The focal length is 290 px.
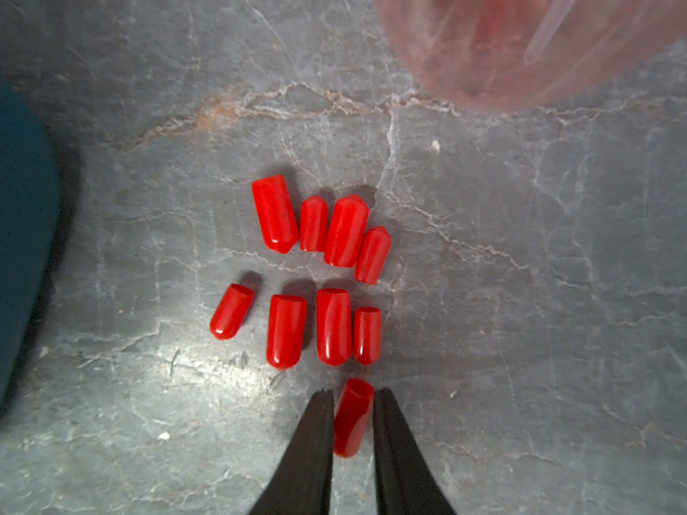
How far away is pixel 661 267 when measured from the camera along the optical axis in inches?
4.03

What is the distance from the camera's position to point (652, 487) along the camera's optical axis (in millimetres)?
110

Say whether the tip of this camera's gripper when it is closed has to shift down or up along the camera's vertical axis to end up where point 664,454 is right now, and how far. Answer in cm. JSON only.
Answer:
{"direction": "down", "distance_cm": 2.3}

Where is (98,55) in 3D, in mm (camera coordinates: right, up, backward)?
(-85, 66, -101)

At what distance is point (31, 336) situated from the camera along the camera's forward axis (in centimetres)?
11.0

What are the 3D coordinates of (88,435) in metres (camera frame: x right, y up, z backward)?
(-0.095, -0.062, -0.113)

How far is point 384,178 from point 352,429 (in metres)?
0.081

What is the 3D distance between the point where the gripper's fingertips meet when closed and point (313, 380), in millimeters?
20

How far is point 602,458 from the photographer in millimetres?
109

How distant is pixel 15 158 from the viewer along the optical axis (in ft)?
0.276

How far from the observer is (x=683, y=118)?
0.098 m

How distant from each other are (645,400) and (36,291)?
221 millimetres

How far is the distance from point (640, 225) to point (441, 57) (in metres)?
0.092

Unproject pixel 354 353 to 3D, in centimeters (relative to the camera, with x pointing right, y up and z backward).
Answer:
(0.4, -3.1, -10.2)

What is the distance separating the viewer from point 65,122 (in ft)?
0.339

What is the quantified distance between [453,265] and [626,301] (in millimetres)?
66

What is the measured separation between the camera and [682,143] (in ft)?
0.323

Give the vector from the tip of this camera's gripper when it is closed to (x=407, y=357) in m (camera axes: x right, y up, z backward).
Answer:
(0.020, 0.013, -0.011)

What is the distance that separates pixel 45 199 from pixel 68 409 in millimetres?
73

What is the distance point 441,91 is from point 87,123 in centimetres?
12.5

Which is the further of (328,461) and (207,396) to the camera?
(207,396)

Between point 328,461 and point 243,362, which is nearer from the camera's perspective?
point 328,461

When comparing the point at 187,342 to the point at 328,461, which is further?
the point at 187,342

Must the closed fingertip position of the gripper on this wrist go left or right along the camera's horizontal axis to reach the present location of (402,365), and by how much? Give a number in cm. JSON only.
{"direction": "right", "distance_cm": 1.8}

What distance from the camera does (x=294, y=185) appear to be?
0.103m
